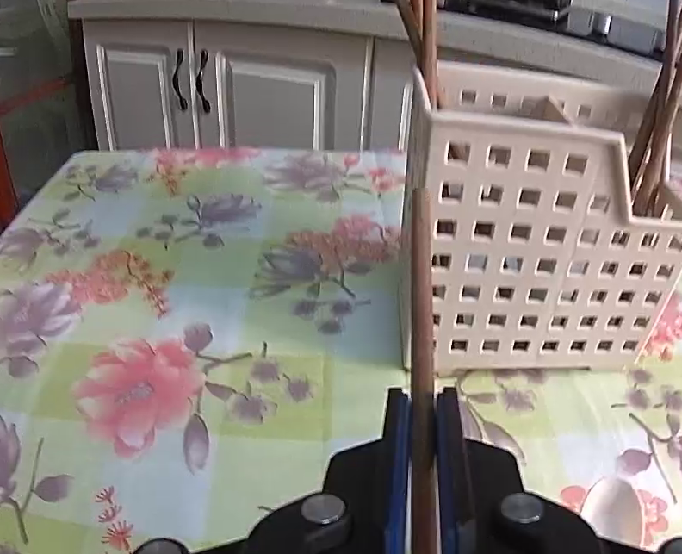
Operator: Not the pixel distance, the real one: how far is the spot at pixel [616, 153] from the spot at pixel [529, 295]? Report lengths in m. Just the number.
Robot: 0.083
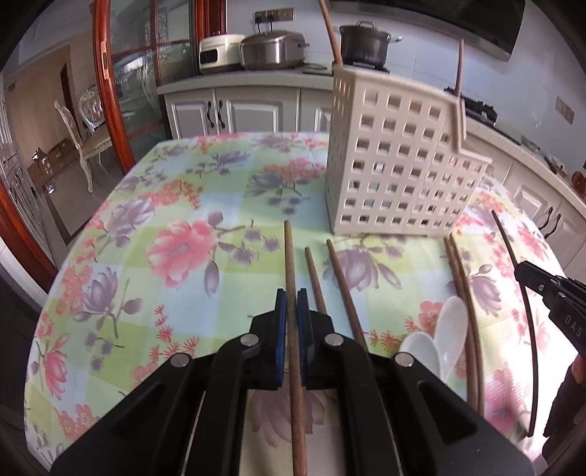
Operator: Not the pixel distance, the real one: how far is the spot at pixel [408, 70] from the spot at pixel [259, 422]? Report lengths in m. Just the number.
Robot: 1.326
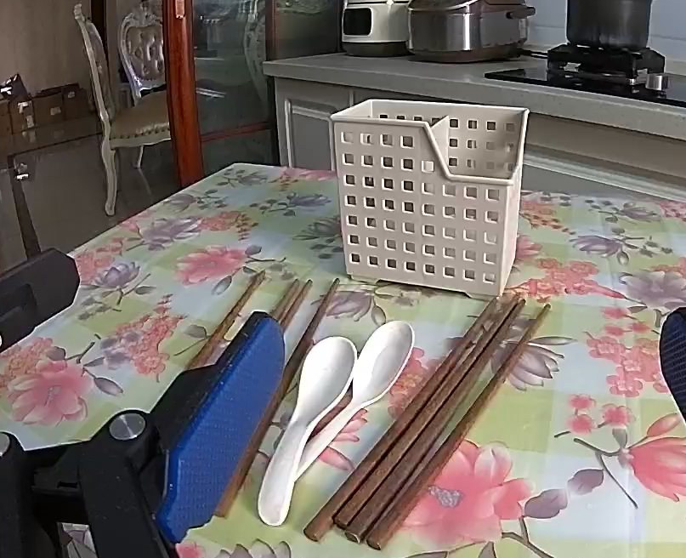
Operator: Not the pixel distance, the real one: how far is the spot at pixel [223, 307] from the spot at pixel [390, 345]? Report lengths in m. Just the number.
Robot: 0.165
